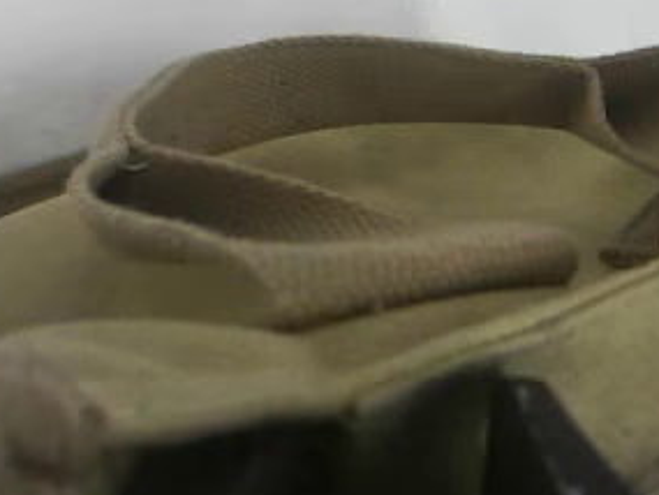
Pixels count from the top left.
Operator: What's the straight distance from the spot at pixel [179, 3] over to the spot at pixel [58, 79]? Measure in metres. Reply in plain English.
Robot: approx 0.034 metres
Operator: What's the z-distance of the spot at pixel [179, 3] from the camera? Measure in metres. Reply in plain English.
Robot: The spot at pixel [179, 3] sits about 0.259 metres away.
Operator: Guess how far the spot at pixel [28, 174] is from the lens. Measure in metres. Reply in plain English.
Robot: 0.236 metres or so.
Operator: What distance separates the spot at pixel [123, 40] from the camera? Measure in metres. Reply in plain English.
Robot: It's roughly 0.252 metres from the lens.
Operator: farther from camera: the spot at pixel [267, 468] than the spot at pixel [28, 77]? Write 1 for yes and 0 for no.
Robot: 0
Operator: From where this photo was taken, how far away is the spot at pixel [271, 482]? Measure in metres. Reply in plain English.
Robot: Depth: 0.095 metres.
